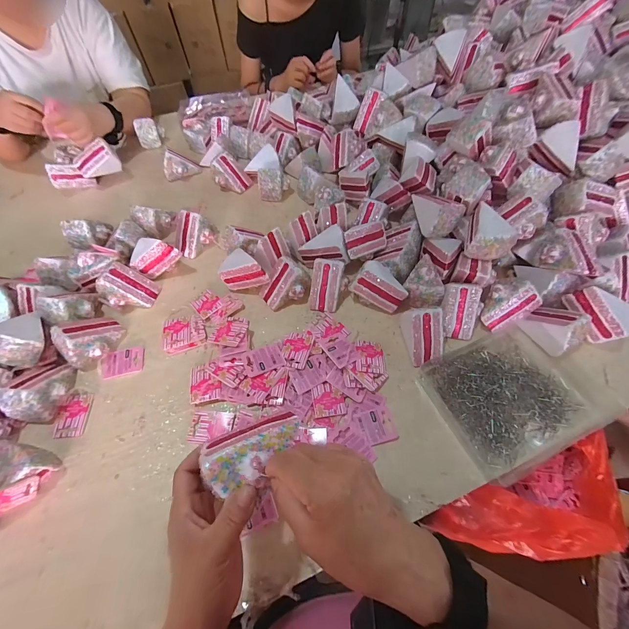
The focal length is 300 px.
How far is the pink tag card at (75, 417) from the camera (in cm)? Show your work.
Endpoints: (79, 390), (66, 438)
Actual size ~ 7.7 cm
Size in the image = sqrt((79 - 66)**2 + (438 - 390)**2) = 50 px
Distance from the camera = focal length * actual size / size in the image = 300 * 7.7 / 50 = 46.2 cm
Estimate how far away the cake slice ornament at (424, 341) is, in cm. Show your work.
Endpoints: (420, 308), (420, 366)
Actual size ~ 9.5 cm
Size in the image = 366 - 308 = 58 px
Distance from the camera = focal length * actual size / size in the image = 300 * 9.5 / 58 = 49.1 cm
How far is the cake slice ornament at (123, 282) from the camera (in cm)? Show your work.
Endpoints: (100, 274), (152, 306)
Actual size ~ 11.1 cm
Size in the image = sqrt((152 - 100)**2 + (306 - 274)**2) = 61 px
Distance from the camera = focal length * actual size / size in the image = 300 * 11.1 / 61 = 54.6 cm
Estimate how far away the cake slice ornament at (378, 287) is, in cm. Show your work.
Endpoints: (357, 272), (402, 303)
Actual size ~ 9.7 cm
Size in the image = sqrt((402 - 357)**2 + (303 - 272)**2) = 55 px
Distance from the camera = focal length * actual size / size in the image = 300 * 9.7 / 55 = 52.9 cm
